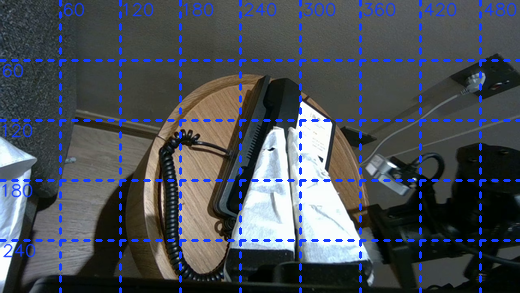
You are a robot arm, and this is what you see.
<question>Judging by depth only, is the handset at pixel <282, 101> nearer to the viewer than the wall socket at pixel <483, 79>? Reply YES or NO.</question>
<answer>YES</answer>
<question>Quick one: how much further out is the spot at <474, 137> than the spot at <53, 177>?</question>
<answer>around 11.1 in</answer>
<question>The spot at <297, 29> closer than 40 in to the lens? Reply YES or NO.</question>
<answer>YES</answer>
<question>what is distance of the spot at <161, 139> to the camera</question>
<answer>around 12.8 in</answer>
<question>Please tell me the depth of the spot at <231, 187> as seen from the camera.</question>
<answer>around 12.8 in</answer>
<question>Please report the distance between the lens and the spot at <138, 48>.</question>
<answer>around 20.0 in</answer>
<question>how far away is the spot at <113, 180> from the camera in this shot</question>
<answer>around 32.0 in</answer>
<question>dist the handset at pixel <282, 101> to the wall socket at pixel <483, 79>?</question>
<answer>around 21.1 in</answer>
